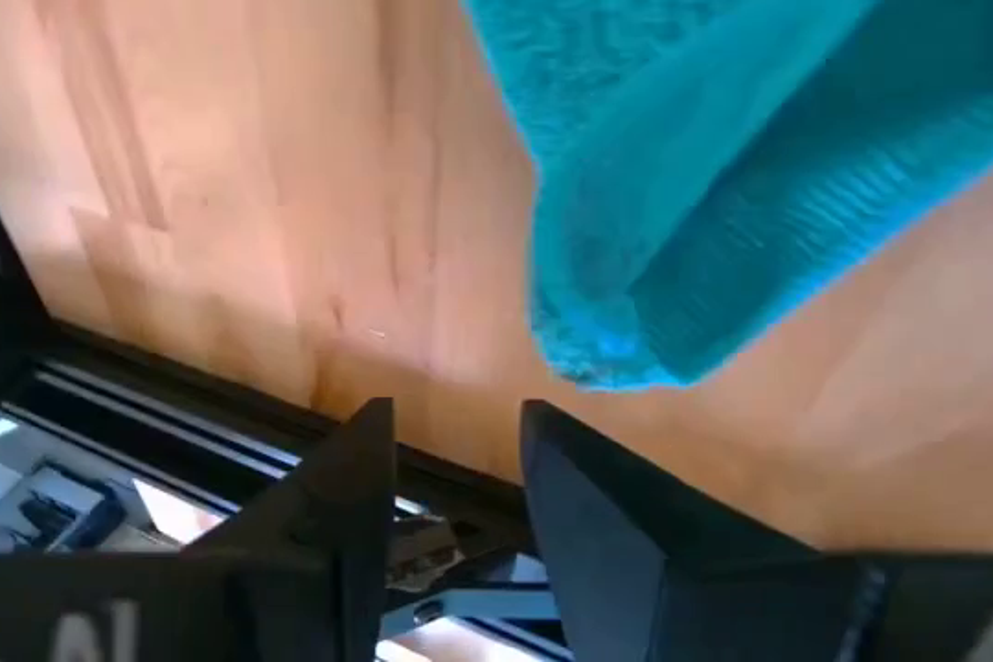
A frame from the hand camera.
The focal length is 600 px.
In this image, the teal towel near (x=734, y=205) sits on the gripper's right.
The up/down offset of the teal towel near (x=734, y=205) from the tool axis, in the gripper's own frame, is 4 cm up.
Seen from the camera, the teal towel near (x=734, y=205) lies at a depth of 10 cm.
